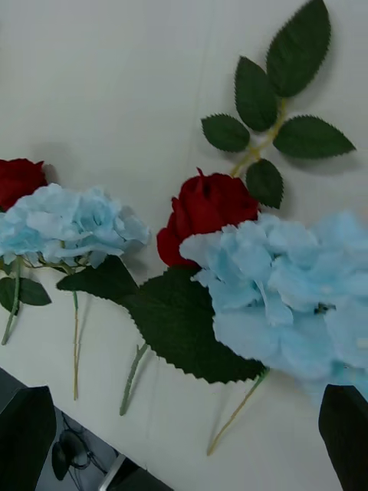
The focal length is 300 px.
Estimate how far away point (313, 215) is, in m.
0.242
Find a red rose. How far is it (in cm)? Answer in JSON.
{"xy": [201, 203], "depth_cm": 22.6}
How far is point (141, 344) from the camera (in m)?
0.348
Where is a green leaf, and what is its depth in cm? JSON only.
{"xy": [295, 55], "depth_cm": 22.2}
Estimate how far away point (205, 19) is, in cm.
26.8
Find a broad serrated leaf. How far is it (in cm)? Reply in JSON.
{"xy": [221, 132], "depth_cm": 25.4}
